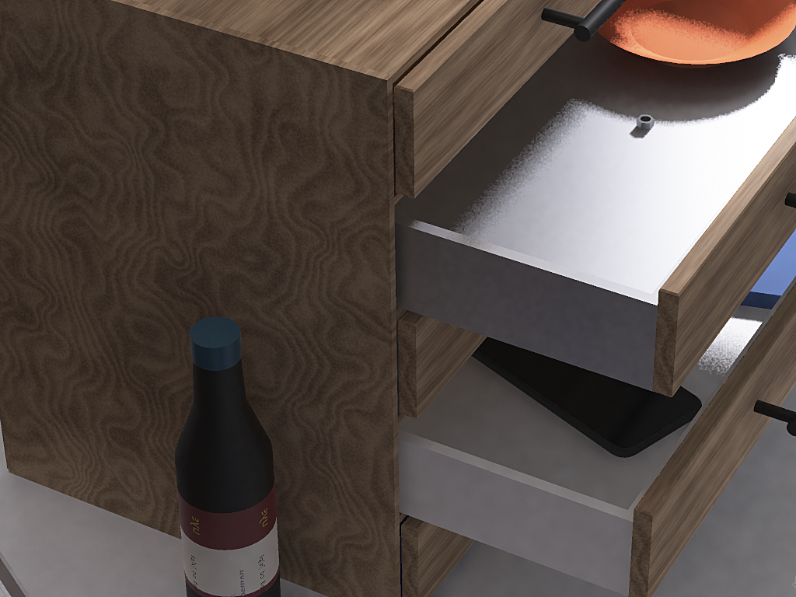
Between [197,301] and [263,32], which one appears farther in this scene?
[197,301]

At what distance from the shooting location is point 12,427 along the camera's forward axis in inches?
66.14

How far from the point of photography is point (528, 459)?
157.8 centimetres

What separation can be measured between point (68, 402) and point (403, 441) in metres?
0.256

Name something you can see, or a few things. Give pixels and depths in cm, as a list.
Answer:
- bottle [225,476]: 148.8 cm
- plate [699,29]: 167.5 cm

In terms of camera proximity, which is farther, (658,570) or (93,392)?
(93,392)

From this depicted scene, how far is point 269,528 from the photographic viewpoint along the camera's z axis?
5.026 feet

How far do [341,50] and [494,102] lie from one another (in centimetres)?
12.4

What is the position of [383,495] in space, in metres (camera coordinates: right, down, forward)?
(-0.009, 0.121, 1.527)

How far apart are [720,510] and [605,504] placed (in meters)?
0.233

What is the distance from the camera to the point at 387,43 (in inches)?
53.98

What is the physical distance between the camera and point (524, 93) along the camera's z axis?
162.2 cm

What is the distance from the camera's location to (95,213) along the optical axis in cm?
151.8

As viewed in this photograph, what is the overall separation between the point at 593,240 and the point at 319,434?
8.14 inches

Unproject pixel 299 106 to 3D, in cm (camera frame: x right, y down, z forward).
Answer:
(-5.5, -10.7, 138.3)

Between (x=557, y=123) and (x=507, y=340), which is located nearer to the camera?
(x=507, y=340)

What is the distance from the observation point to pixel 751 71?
5.380ft

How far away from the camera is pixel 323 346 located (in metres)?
1.481
